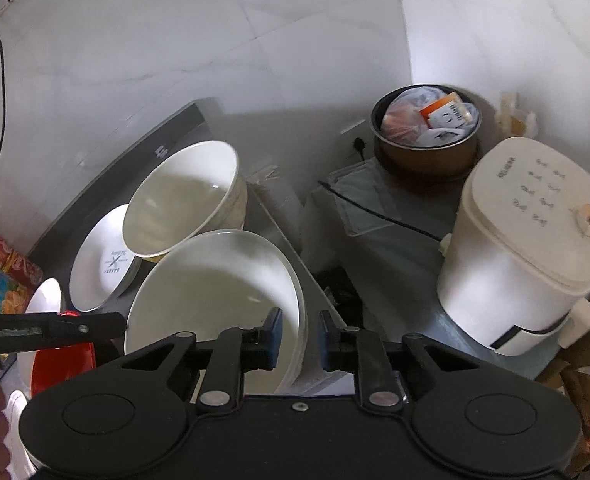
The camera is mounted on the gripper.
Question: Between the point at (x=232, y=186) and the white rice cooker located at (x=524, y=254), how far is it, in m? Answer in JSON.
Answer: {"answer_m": 0.279}

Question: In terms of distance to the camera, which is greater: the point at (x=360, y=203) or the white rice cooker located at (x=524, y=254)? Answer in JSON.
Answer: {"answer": "point at (x=360, y=203)"}

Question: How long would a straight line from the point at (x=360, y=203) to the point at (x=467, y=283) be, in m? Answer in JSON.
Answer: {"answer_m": 0.325}

